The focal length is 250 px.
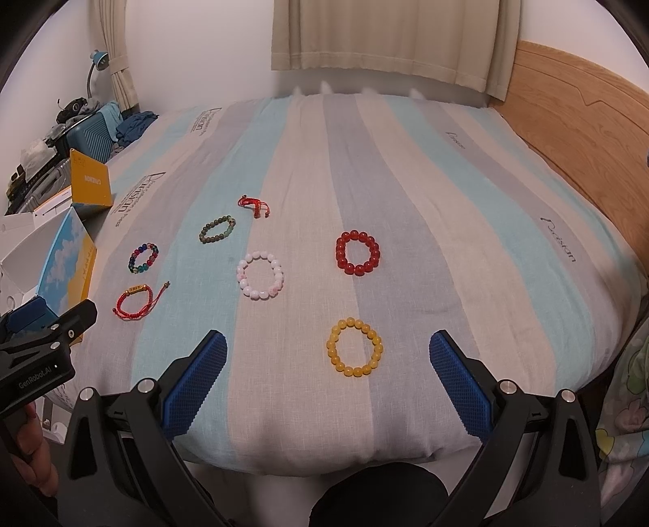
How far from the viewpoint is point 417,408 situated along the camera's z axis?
221mm

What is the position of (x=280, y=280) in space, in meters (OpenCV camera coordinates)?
(-0.064, 0.021, 0.315)

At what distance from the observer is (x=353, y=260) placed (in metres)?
0.351

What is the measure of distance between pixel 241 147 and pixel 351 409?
0.717 m

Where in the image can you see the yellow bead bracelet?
(355, 348)

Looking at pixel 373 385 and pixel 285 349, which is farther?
pixel 285 349

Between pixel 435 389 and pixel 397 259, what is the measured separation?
189mm

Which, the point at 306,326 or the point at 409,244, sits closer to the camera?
the point at 306,326

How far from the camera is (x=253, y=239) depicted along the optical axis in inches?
14.64

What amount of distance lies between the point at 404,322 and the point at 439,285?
0.082 m

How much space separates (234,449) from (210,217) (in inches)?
14.67

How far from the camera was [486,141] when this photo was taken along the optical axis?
790 millimetres

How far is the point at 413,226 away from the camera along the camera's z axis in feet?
1.324

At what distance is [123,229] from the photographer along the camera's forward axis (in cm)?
39.3

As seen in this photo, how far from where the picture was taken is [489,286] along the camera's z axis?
12.64 inches

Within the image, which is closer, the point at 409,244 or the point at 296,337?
the point at 296,337

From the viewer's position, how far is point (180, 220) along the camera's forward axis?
16.12 inches

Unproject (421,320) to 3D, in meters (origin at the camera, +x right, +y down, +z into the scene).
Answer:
(0.112, 0.068, 0.290)
